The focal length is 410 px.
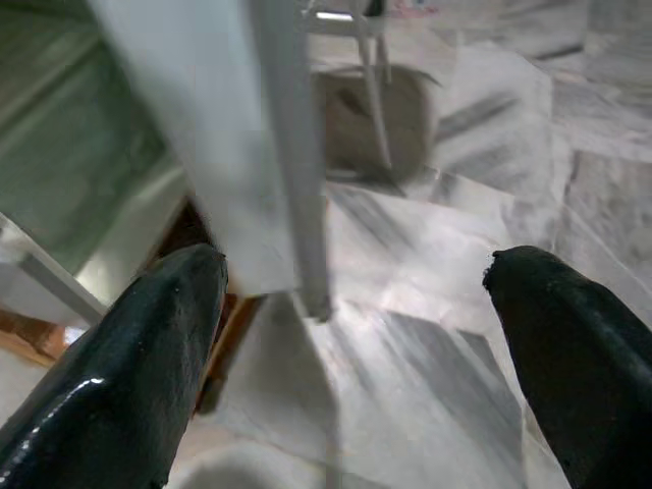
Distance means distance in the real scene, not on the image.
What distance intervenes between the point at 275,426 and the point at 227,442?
9.0 centimetres

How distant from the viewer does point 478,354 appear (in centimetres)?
81.5

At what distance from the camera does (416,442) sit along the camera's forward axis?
0.732 meters

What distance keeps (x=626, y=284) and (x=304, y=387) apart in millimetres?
719

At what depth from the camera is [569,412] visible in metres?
0.072

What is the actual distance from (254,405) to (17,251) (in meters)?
0.504

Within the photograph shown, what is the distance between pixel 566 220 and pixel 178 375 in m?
1.098

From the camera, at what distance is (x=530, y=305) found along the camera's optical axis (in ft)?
0.270

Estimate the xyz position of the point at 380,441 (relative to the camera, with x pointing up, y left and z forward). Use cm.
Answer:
(-36.4, -10.1, 73.7)

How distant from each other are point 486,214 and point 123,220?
31.43 inches

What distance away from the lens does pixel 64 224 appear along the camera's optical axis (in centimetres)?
59.1

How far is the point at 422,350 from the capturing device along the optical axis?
82.4cm

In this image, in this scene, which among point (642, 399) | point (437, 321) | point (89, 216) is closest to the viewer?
point (642, 399)

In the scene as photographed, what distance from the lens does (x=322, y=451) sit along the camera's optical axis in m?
0.732

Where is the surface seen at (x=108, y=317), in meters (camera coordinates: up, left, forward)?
(-0.012, 0.034, 0.065)

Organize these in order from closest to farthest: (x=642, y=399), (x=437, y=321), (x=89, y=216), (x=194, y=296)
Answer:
(x=642, y=399) → (x=194, y=296) → (x=89, y=216) → (x=437, y=321)

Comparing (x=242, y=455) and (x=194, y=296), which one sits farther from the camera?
(x=242, y=455)

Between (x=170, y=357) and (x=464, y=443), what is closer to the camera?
(x=170, y=357)

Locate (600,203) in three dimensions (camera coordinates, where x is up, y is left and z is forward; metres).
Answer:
(0.088, -0.684, 1.012)

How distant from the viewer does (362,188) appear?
42.07 inches

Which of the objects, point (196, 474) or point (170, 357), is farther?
point (196, 474)

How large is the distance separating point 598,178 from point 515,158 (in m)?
0.207

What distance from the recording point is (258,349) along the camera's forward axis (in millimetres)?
842
